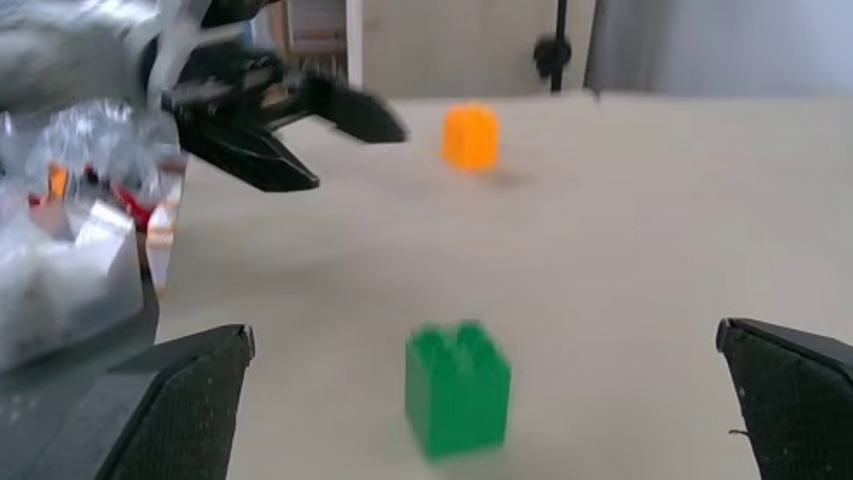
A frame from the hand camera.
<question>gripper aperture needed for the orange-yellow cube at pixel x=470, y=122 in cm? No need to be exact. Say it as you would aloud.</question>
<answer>four centimetres</answer>
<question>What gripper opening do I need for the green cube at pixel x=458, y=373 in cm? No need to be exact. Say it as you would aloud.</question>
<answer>four centimetres</answer>
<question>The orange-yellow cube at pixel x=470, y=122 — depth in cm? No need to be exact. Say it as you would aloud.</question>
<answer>fifty-two centimetres</answer>
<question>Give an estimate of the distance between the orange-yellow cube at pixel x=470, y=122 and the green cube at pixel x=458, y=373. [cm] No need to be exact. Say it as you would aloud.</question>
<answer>thirty-two centimetres</answer>
